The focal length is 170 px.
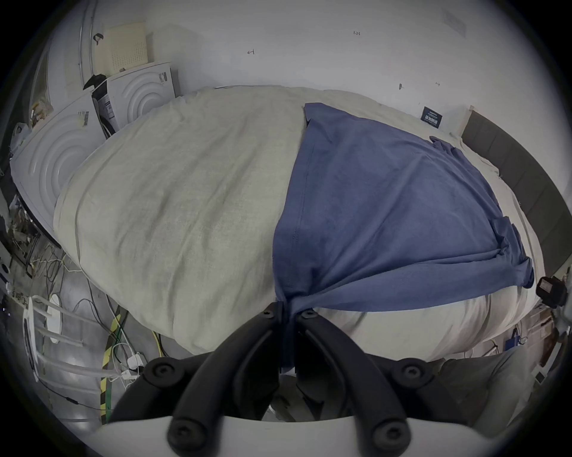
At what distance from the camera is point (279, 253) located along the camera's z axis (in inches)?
5.56

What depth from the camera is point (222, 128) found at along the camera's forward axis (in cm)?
29.3

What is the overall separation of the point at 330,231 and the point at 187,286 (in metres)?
0.140

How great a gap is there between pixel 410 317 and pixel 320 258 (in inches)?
4.35

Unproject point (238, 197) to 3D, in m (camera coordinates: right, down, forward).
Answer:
(-0.052, -0.035, 0.180)

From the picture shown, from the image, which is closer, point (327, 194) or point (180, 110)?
point (327, 194)

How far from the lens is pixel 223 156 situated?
0.228 metres

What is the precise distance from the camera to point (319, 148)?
233 mm

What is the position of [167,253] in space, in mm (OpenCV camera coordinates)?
(-117, 25, 140)

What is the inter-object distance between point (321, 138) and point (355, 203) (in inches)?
5.46

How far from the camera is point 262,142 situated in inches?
9.86

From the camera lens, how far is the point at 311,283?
0.129m

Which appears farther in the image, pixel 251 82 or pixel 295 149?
pixel 251 82

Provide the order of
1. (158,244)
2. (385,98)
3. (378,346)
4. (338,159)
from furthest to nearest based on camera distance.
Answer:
(385,98)
(338,159)
(158,244)
(378,346)

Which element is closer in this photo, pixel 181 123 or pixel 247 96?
pixel 181 123

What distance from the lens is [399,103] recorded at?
0.754 meters

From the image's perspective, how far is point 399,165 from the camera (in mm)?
228

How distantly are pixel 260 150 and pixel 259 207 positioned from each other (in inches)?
4.51

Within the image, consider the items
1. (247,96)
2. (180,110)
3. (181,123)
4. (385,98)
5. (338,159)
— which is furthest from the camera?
(385,98)

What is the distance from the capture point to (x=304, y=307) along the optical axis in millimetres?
107

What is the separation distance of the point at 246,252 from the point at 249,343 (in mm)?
90

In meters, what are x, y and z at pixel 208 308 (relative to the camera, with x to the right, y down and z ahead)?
(-0.063, 0.065, 0.119)

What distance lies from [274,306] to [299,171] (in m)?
0.159
